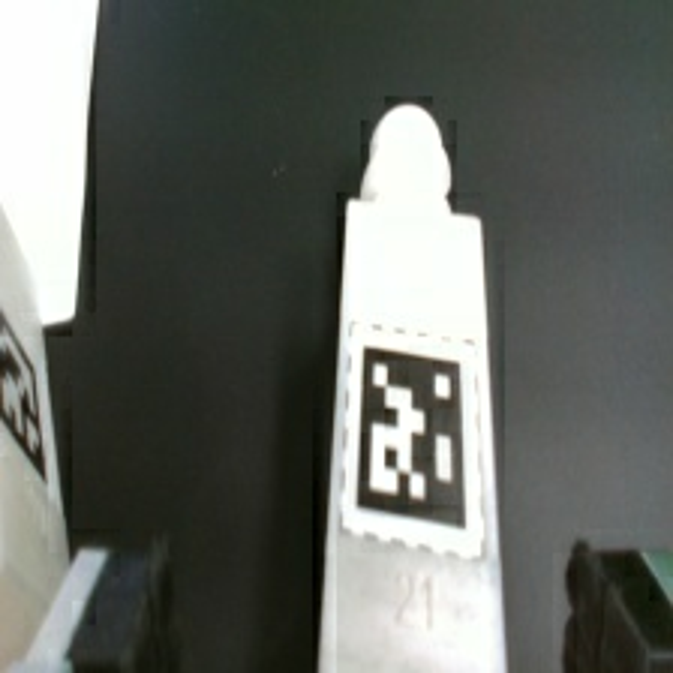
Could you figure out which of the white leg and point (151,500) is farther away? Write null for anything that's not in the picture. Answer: Point (151,500)
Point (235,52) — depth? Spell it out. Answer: Sixteen centimetres
